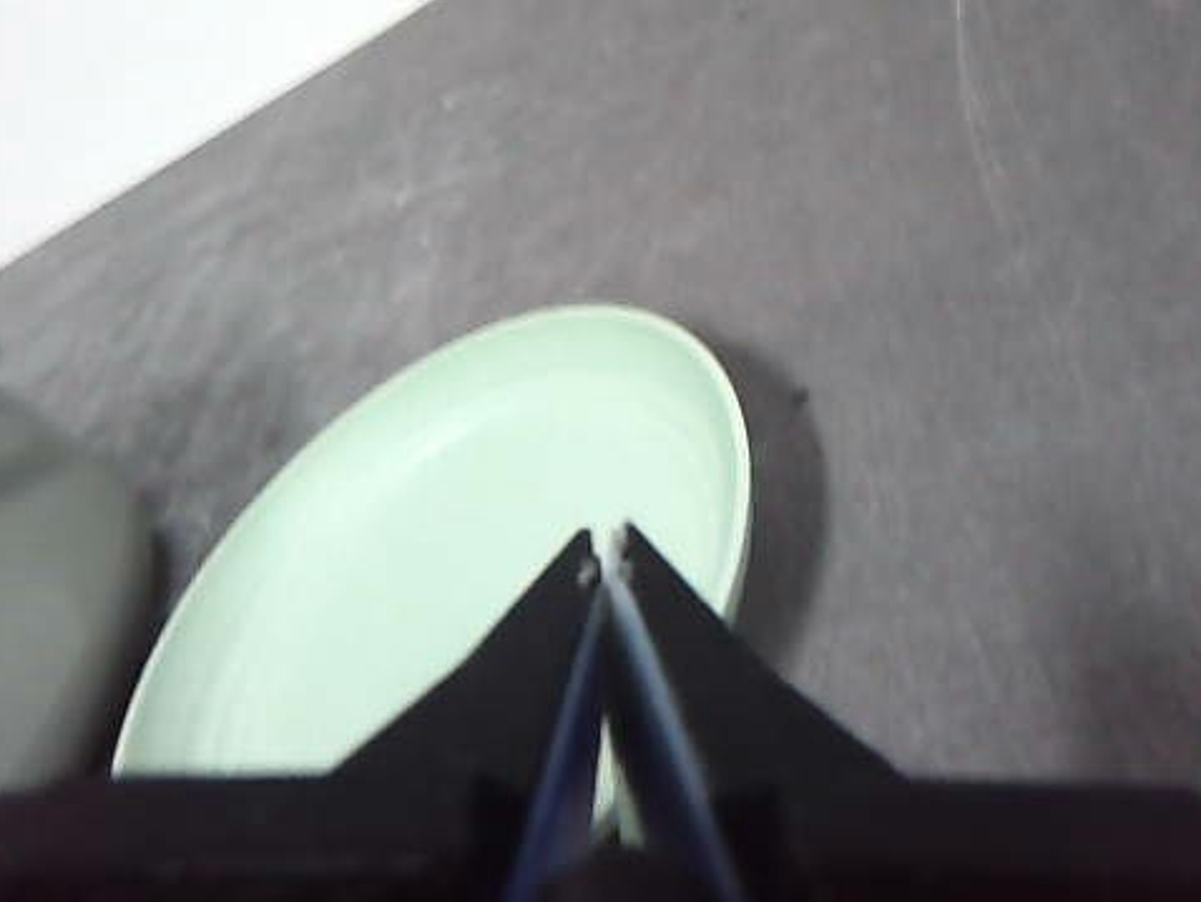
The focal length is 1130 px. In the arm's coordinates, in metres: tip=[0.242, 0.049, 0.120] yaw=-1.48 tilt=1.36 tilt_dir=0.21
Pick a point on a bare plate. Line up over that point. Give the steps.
Bare plate: pixel (413, 518)
Where the gripper would land: below the picture
Gap right in the picture ≈ -0.126 m
Gap up in the picture ≈ 0.160 m
Picture right, in the arm's axes = (cos(yaw), sin(yaw)) = (cos(-1.48), sin(-1.48)) = (0.091, -0.996)
Picture up, in the arm's axes = (-sin(yaw), cos(yaw)) = (0.996, 0.091)
Move = gap right × picture right + gap up × picture up = -0.126 × (0.091, -0.996) + 0.160 × (0.996, 0.091) = (0.148, 0.140) m
New position = tip + move = (0.242, 0.049) + (0.148, 0.140) = (0.390, 0.189) m
Length of the move = √(0.148² + 0.140²) = 0.204 m
Lined up to begin with (within 0.02 m)? 0.204 ≥ 0.02, so no
